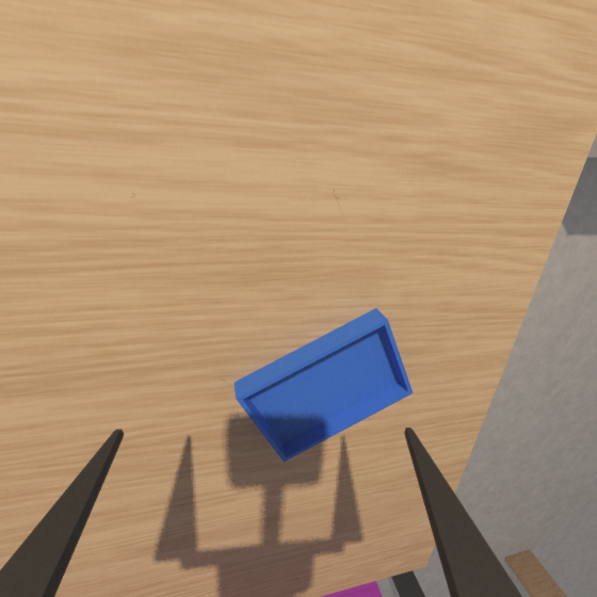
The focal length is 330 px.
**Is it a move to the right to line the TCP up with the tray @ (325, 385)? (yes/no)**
yes

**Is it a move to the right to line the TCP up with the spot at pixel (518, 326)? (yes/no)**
yes

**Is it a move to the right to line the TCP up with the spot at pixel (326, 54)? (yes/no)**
yes

